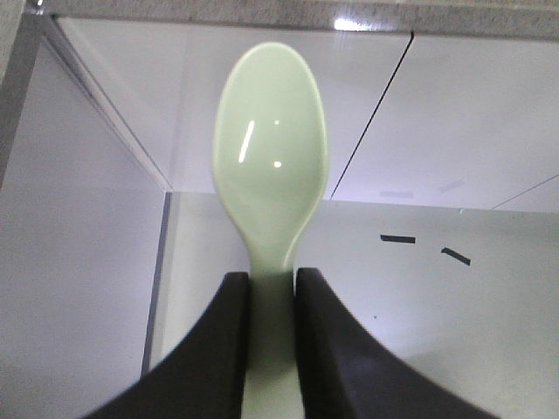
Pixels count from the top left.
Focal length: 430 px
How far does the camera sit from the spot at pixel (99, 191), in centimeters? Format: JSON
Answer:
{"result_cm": 71.4}
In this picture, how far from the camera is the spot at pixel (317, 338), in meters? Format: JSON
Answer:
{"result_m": 0.083}
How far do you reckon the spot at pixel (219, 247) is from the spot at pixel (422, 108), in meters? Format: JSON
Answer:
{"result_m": 0.771}
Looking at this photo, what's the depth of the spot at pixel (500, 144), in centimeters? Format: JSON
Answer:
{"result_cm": 75.4}
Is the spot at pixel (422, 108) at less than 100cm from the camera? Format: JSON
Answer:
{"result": true}
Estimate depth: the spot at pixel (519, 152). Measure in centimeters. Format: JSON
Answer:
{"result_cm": 77.8}
